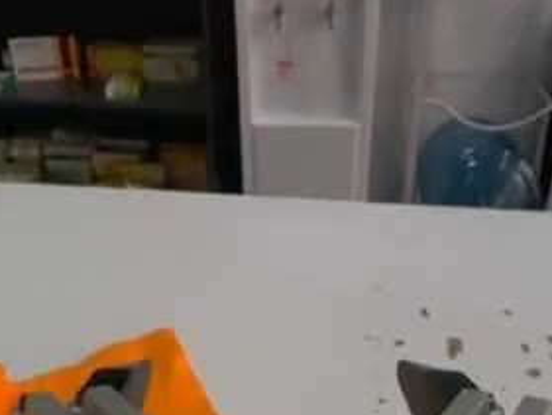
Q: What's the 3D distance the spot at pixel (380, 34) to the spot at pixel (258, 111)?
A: approx. 437 millimetres
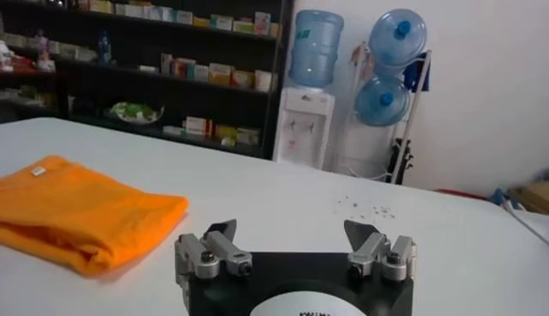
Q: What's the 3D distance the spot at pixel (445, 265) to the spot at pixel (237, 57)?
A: approx. 1788 millimetres
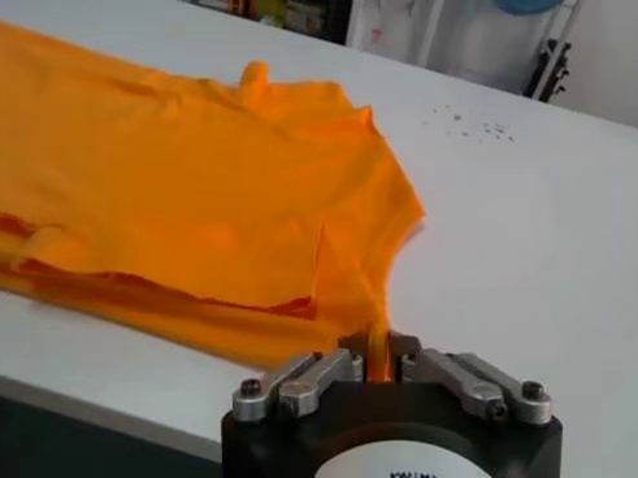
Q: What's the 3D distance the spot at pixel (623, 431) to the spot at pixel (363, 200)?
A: approx. 230 millimetres
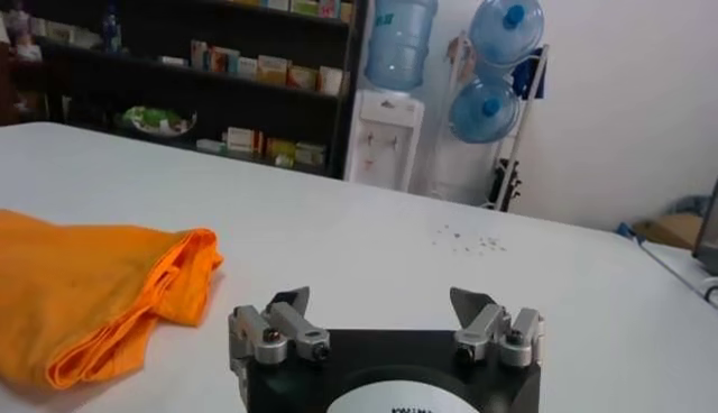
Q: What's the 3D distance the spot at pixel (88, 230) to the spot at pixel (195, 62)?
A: approx. 1815 millimetres
